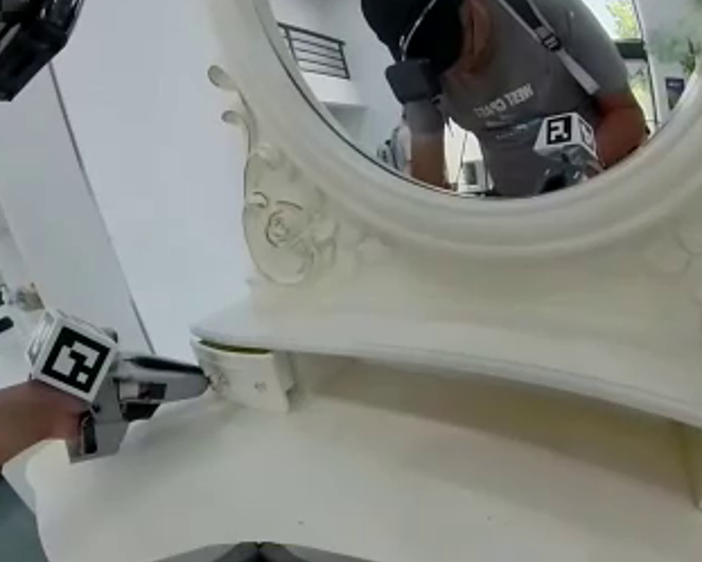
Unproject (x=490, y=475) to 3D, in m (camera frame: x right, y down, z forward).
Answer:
(0.123, 0.152, 0.254)

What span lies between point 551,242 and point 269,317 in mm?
316

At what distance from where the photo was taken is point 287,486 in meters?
0.264

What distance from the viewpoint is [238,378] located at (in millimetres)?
395

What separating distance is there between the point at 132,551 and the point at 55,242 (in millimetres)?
903

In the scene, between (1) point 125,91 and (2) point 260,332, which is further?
(1) point 125,91

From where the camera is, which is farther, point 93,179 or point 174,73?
point 93,179

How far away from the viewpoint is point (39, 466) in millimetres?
298

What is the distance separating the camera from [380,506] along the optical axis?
0.236m

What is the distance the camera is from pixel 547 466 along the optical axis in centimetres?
25.3

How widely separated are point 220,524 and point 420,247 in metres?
0.332

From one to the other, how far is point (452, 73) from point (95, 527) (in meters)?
0.567

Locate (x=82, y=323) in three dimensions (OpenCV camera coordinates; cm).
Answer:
(-25.5, 2.9, 26.3)

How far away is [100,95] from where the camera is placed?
25.18 inches

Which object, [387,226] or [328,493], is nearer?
[328,493]

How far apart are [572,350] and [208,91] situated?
1.841 feet

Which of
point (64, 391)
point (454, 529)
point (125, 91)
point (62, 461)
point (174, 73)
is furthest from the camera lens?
point (125, 91)

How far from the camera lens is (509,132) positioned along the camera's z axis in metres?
0.328

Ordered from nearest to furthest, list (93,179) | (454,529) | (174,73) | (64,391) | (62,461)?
(454,529), (64,391), (62,461), (174,73), (93,179)

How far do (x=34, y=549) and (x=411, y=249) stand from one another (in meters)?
2.021

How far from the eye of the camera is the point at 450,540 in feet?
0.659

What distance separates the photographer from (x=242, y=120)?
43.2cm

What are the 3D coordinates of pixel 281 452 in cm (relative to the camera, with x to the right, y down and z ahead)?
(-6.6, 17.1, 30.9)
